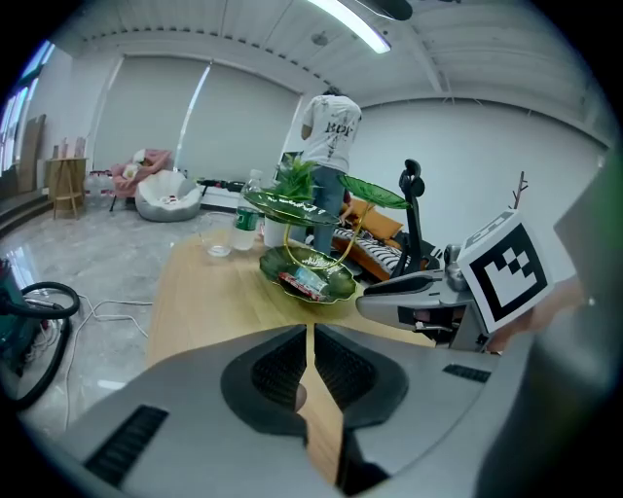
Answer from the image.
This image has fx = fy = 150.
In this image, the depth of the surface at <374, 173> is roughly 210.6 centimetres.
The surface at <250, 220> appears at a camera distance of 38.9 centimetres.
From the viewpoint of this photo, the surface at <177, 299> is 19.3 centimetres away.
From the lens, the surface at <224, 321> is about 19.8 centimetres away.
For the surface at <398, 192> versus the surface at <293, 143>, closer to the camera is the surface at <398, 192>.
